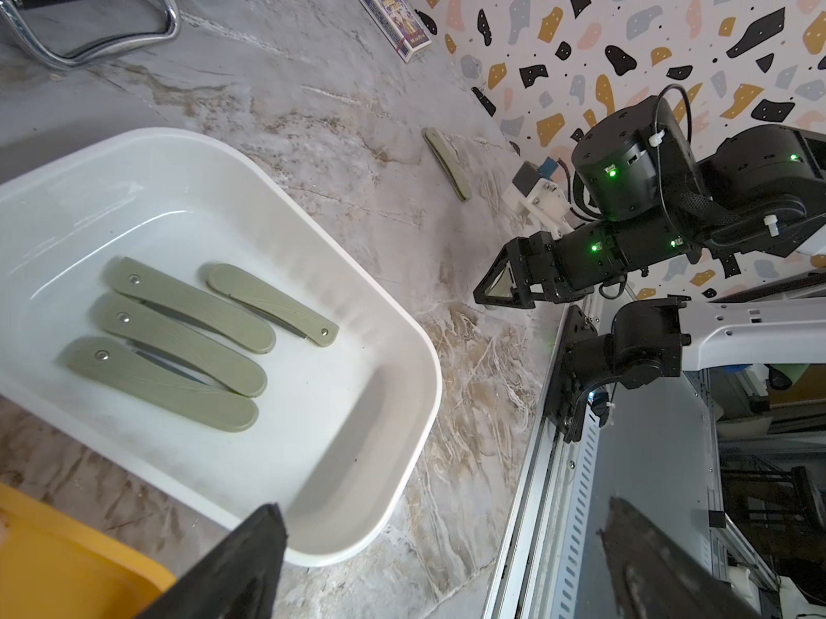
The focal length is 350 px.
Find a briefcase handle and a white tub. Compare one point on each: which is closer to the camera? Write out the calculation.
Briefcase handle: pixel (88, 38), depth ~ 24.4 cm
White tub: pixel (384, 375), depth ~ 30.3 cm
Depths: 24.4 < 30.3
Closer: briefcase handle
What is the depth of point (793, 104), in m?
0.474
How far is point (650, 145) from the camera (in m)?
0.252
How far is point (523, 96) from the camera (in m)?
0.590
